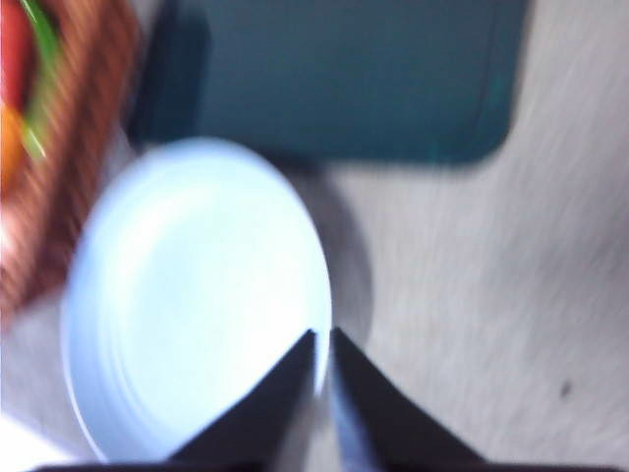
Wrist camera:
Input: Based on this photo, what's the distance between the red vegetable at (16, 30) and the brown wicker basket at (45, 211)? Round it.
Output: I get 16 cm.
